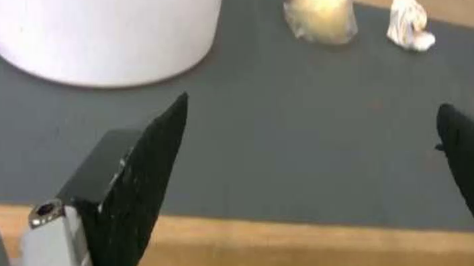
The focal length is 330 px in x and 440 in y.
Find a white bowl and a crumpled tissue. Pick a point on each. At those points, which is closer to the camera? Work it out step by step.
White bowl: at (99, 5), depth: about 20.7 cm
Crumpled tissue: at (407, 23), depth: about 44.2 cm
Depths: 20.7 < 44.2
Closer to the camera: white bowl
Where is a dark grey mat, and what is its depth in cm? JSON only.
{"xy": [287, 141], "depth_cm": 25.2}
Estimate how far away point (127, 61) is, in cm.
23.6
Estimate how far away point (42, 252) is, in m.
0.066
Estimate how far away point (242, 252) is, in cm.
18.7
